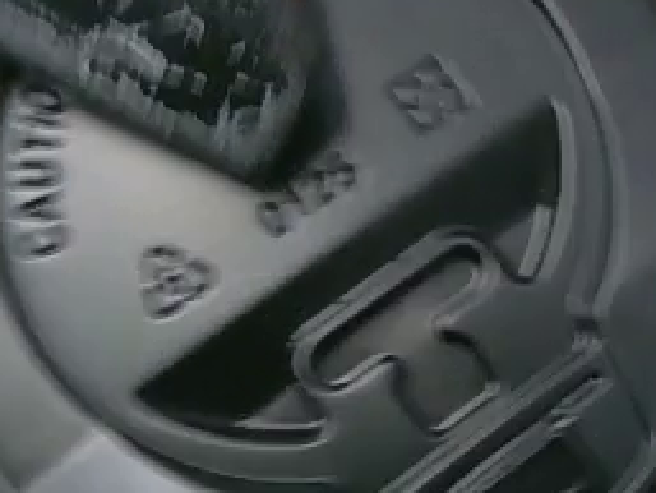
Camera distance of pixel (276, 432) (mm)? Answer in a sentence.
Relative to the camera, pixel (276, 432) sits at a depth of 90 mm.

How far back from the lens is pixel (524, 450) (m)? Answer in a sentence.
Along the camera's viewing axis, pixel (524, 450) is 0.087 m out.

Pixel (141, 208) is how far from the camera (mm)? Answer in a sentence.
Measured from the camera, pixel (141, 208) is 97 mm away.

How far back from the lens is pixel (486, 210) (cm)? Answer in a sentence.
The camera is separated from pixel (486, 210) by 9.2 cm.

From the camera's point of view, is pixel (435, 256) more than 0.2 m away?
No.

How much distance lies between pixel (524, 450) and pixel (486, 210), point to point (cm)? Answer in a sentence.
The distance of pixel (524, 450) from pixel (486, 210) is about 2.2 cm.

